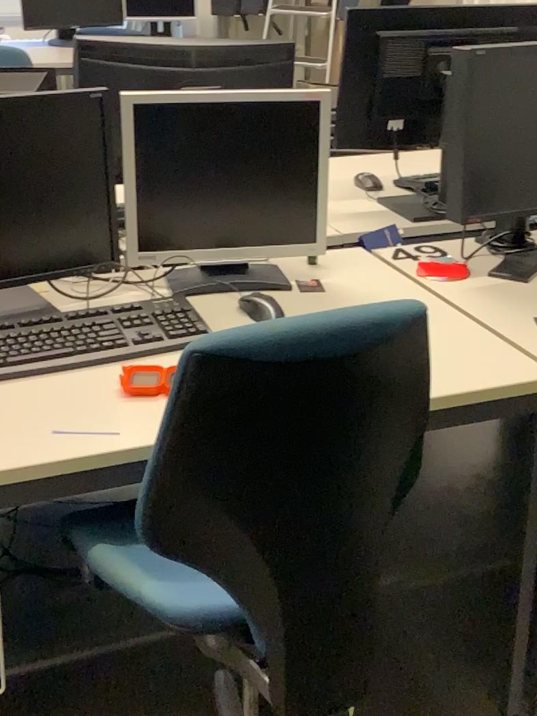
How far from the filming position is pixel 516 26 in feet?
9.18

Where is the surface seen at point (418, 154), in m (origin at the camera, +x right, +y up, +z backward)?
(0.41, 0.56, -2.97)

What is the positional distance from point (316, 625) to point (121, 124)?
110 centimetres

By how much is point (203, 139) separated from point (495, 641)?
48.4 inches

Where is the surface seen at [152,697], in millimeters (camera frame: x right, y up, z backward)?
(-228, -668, -2189)

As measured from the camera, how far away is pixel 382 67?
9.03 feet

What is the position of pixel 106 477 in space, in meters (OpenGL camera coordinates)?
(-0.24, -0.18, -1.67)

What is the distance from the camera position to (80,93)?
6.89 feet

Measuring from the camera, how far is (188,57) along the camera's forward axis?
276cm

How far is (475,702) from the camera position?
218cm

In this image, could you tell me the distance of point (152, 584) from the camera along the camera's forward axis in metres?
1.57

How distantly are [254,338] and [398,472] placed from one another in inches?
12.6

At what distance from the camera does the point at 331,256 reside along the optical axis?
2.46 meters

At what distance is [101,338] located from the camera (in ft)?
6.46

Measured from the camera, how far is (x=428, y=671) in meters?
2.26
